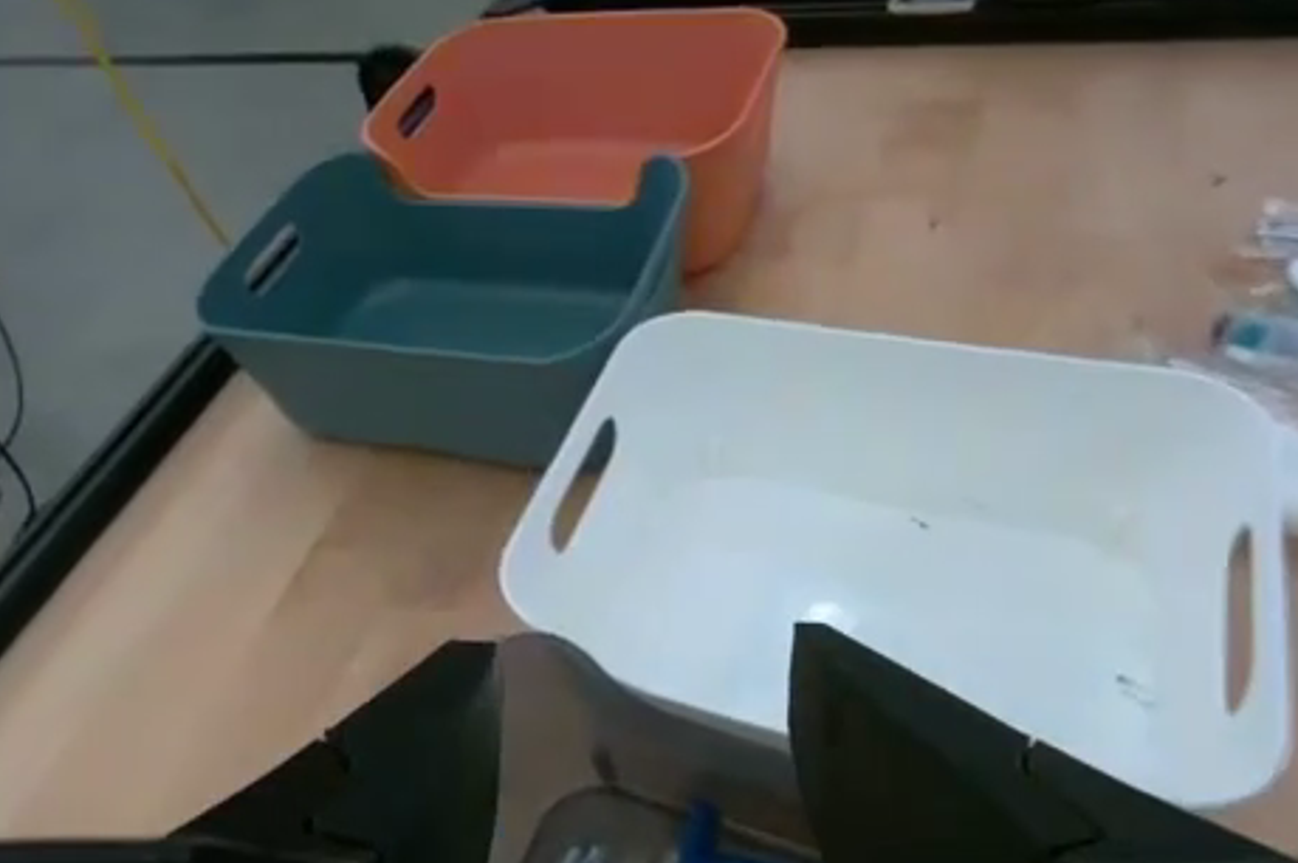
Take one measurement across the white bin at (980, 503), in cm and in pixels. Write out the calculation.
True span ~ 19.7 cm
Edges: (537, 486), (1284, 604)
Span in the image = sqrt((1284 - 537)**2 + (604 - 486)**2) = 756 px
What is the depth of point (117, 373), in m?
2.00
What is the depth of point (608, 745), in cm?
30.1
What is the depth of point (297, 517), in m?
0.41
